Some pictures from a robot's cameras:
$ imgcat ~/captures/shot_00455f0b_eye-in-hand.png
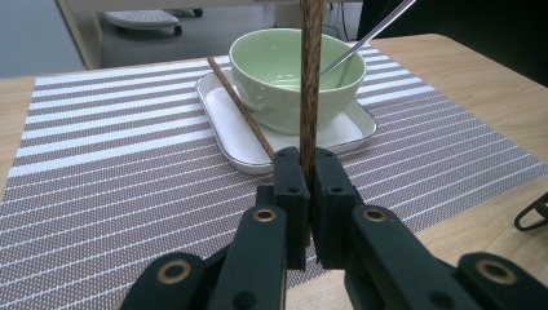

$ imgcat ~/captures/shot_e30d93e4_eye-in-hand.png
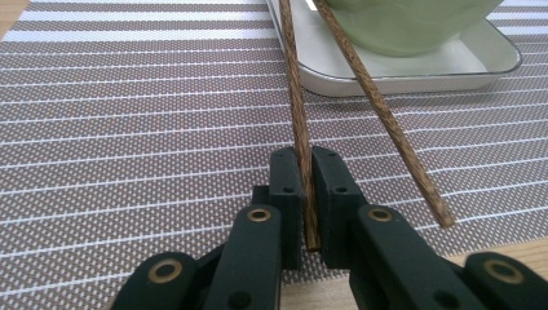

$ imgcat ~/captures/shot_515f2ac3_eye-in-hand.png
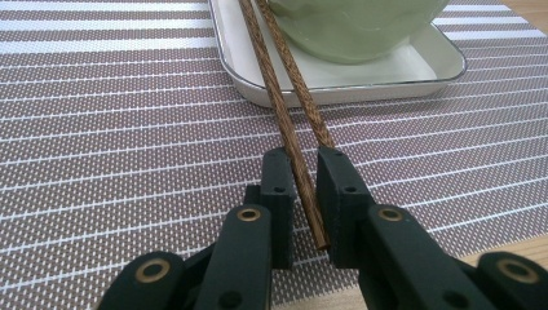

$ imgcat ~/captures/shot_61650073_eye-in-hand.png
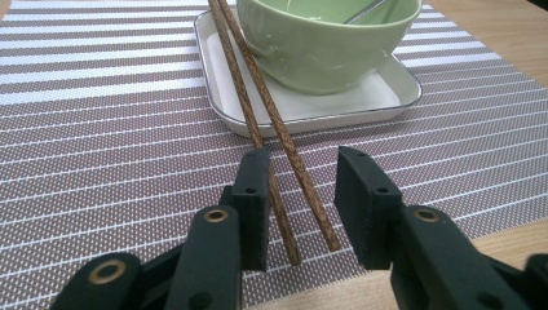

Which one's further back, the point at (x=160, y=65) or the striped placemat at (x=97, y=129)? The point at (x=160, y=65)
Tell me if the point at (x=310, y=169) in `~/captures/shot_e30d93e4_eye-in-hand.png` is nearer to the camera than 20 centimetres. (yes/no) Yes
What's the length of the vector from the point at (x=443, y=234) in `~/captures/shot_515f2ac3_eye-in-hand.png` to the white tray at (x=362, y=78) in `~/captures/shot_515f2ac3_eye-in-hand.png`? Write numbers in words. Ten centimetres
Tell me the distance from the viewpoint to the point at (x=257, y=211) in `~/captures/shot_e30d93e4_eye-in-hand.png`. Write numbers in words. Seven centimetres
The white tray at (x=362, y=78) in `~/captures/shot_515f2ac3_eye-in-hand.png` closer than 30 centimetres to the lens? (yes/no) Yes
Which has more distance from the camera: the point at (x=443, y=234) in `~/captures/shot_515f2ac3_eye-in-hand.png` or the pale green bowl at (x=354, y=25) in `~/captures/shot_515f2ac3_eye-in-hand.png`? The pale green bowl at (x=354, y=25) in `~/captures/shot_515f2ac3_eye-in-hand.png`
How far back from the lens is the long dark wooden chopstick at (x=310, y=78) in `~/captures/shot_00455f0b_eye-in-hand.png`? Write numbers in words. Eight centimetres
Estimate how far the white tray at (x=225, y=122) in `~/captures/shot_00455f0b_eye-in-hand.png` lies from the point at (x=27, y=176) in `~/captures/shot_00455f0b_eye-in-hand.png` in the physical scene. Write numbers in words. Sixteen centimetres
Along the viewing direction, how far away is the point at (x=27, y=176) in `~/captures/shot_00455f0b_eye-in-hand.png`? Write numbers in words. Twenty-one centimetres
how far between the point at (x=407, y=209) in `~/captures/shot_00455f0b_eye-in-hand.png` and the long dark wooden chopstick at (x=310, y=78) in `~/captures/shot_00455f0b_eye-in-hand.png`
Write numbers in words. Eighteen centimetres
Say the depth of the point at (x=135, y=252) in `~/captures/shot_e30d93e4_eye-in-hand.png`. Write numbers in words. Ten centimetres
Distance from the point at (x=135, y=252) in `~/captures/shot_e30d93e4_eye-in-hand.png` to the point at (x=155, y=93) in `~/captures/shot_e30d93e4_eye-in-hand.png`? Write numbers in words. Eight centimetres
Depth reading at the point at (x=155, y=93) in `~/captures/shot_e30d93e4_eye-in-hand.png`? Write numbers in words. Fifteen centimetres
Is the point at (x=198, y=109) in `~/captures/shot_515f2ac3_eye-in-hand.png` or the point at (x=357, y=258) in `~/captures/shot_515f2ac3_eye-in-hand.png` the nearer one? The point at (x=357, y=258) in `~/captures/shot_515f2ac3_eye-in-hand.png`
